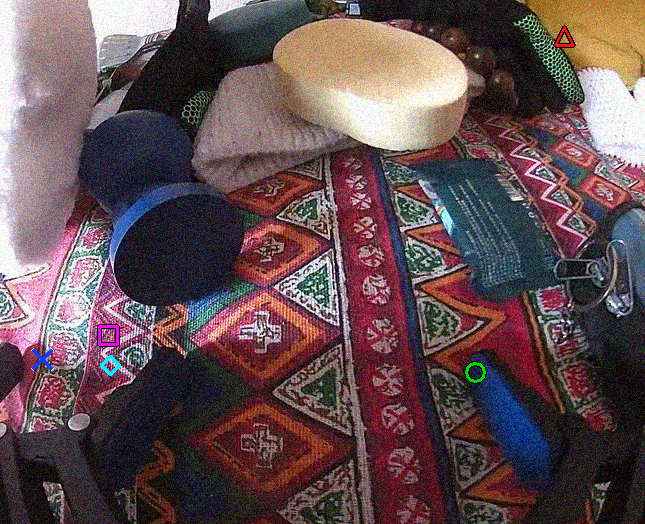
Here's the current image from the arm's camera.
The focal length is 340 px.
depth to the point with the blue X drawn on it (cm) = 7.4
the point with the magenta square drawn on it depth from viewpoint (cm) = 8.2
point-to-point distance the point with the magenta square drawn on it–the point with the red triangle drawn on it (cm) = 65.4
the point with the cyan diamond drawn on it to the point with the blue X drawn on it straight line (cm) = 2.7
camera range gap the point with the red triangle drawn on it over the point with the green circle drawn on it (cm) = 27.1
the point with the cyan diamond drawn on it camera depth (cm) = 7.7
